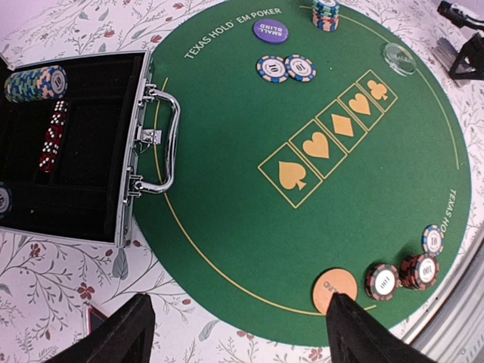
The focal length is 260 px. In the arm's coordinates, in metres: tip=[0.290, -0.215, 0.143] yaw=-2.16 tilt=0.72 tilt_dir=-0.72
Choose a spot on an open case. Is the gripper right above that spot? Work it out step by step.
Open case: pixel (76, 211)
Going straight down, the gripper lands at: (224, 274)
Error right in the picture ≈ -0.147 m
Error up in the picture ≈ 0.052 m
Picture right, in the arm's axes = (cos(yaw), sin(yaw)) = (cos(-2.16), sin(-2.16)) = (-0.556, -0.831)
Picture up, in the arm's axes = (-sin(yaw), cos(yaw)) = (0.831, -0.556)
Move = error right × picture right + error up × picture up = -0.147 × (-0.556, -0.831) + 0.052 × (0.831, -0.556) = (0.125, 0.093) m
New position = tip + move = (0.290, -0.215) + (0.125, 0.093) = (0.415, -0.122) m
Distance to move = √(0.125² + 0.093²) = 0.156 m
Lined up (within 0.02 m)? 0.156 ≥ 0.02, so no
